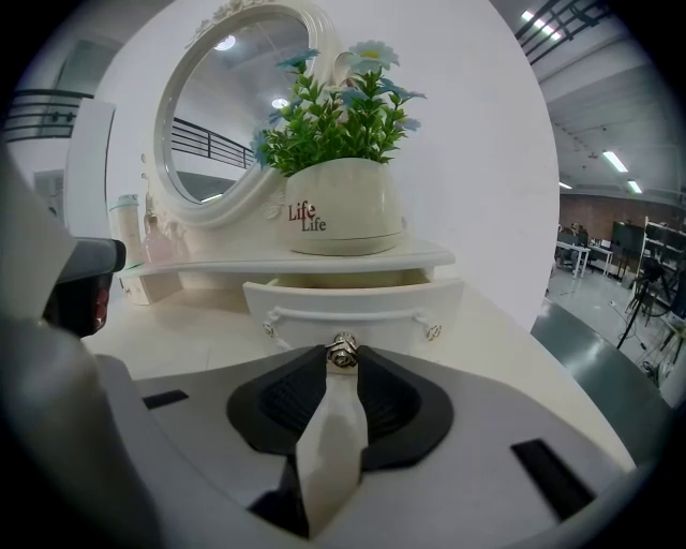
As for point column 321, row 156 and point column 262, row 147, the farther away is point column 262, row 147.
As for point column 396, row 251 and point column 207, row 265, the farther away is point column 207, row 265.
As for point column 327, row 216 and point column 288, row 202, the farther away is point column 288, row 202.
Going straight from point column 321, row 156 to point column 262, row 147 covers 7.8 cm.
